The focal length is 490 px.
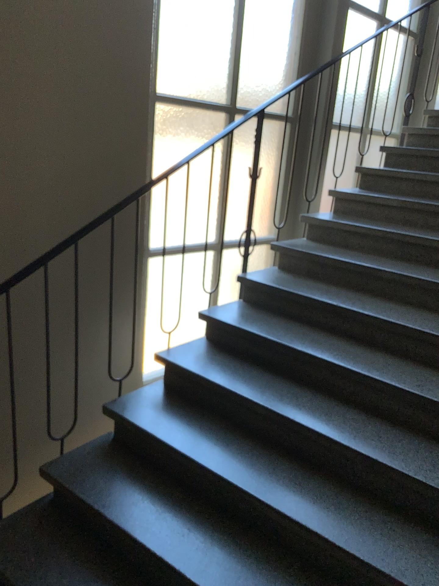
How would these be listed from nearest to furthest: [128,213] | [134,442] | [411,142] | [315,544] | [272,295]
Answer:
[315,544], [134,442], [128,213], [272,295], [411,142]

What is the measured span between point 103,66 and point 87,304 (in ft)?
3.62

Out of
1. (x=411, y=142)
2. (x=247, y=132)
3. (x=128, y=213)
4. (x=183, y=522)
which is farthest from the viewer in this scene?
(x=411, y=142)

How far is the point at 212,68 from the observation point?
3.02 metres

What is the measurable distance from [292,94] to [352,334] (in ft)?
4.77

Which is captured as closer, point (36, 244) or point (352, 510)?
point (352, 510)

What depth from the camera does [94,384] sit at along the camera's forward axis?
8.47 ft

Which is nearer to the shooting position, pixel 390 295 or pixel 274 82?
pixel 390 295

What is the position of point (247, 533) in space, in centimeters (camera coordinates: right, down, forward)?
(10, 88, 176)

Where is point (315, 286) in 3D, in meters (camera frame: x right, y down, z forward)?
(0.54, 0.00, 2.76)

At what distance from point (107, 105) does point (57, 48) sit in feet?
1.03

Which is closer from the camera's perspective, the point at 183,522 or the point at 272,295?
the point at 183,522

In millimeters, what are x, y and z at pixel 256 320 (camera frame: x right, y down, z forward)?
(202, 183, 2654)

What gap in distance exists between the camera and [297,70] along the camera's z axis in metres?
3.46

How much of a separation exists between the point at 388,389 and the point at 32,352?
1.55m

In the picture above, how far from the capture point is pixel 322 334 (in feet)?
8.18

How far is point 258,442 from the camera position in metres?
2.05

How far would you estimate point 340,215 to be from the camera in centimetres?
340

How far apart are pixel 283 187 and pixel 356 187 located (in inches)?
21.7

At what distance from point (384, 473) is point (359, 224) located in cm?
171

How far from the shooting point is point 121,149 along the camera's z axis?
2371mm

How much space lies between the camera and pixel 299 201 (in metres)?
3.75

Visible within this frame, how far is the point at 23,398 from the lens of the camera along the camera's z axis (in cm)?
224
